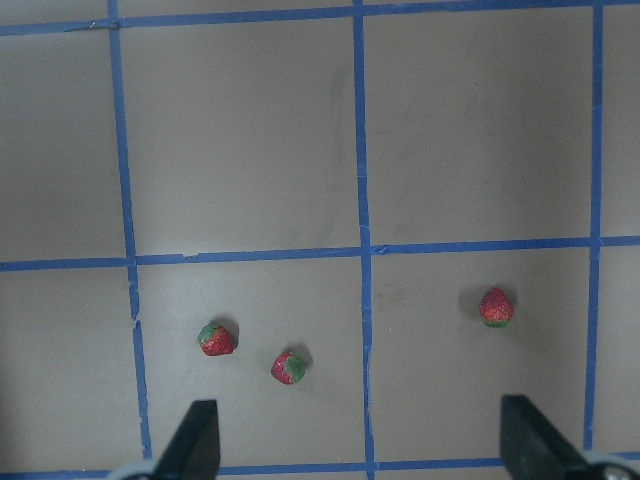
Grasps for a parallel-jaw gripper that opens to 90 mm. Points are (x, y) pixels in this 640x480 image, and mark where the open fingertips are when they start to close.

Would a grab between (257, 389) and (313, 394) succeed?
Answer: No

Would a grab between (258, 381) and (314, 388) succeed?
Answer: No

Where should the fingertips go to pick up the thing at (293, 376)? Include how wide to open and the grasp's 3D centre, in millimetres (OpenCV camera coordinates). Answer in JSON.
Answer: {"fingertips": [[261, 360], [317, 368]], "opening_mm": 59, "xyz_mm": [-34, 129, 487]}

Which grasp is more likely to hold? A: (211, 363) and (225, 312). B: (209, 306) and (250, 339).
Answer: A

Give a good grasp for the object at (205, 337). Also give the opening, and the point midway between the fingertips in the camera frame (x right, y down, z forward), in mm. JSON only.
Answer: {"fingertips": [[194, 322], [242, 354]], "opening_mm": 60, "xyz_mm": [-107, 102, 485]}

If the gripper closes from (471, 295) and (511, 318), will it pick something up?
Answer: Yes

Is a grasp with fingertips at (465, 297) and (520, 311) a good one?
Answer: Yes

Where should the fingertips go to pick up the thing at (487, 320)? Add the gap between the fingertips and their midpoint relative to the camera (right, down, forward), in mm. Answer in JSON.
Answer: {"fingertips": [[475, 329], [510, 283]], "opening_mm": 59, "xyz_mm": [177, 67, 479]}

